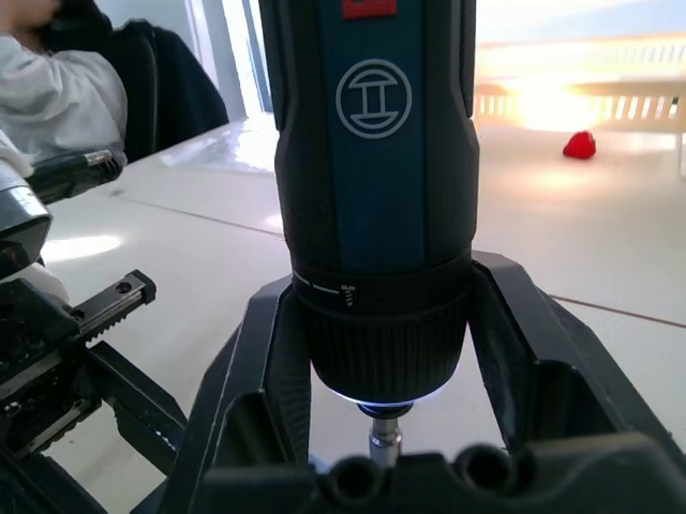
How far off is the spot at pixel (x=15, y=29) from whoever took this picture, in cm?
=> ~75.6 centimetres
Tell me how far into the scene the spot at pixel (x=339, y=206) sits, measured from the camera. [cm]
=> ~6.8 centimetres
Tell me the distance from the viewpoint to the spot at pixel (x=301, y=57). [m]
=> ~0.063 metres
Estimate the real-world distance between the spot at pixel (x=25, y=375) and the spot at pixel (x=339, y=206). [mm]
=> ~132 millimetres
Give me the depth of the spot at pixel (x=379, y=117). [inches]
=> ~2.5 inches
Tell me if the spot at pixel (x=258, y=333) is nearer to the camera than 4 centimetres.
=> No
